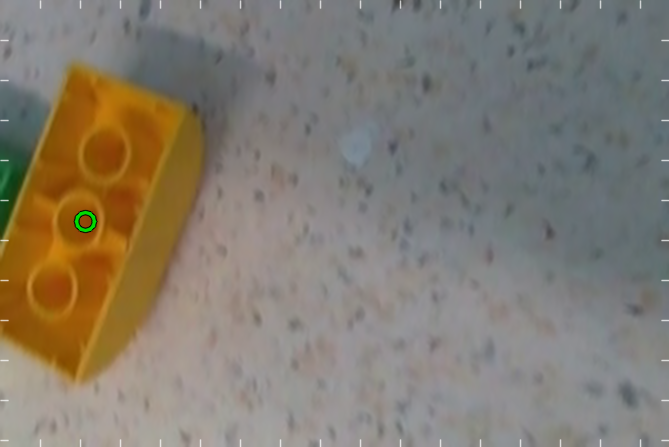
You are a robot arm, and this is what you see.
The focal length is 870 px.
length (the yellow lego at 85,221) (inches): 2.5
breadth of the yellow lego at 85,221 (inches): 1.4
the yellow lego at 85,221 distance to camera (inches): 7.7
